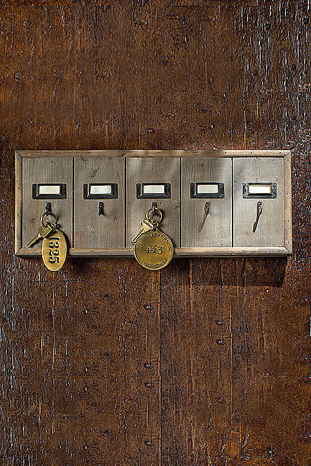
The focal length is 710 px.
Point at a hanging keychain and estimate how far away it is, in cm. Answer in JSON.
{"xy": [51, 243], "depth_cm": 119.3}
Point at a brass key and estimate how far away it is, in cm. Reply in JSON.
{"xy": [44, 228], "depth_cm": 119.3}
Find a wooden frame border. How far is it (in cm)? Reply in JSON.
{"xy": [177, 250], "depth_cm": 119.4}
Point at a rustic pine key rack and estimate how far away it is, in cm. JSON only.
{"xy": [167, 186], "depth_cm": 119.7}
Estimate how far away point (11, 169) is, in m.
1.245
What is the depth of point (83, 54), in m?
1.242
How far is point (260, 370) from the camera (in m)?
1.233
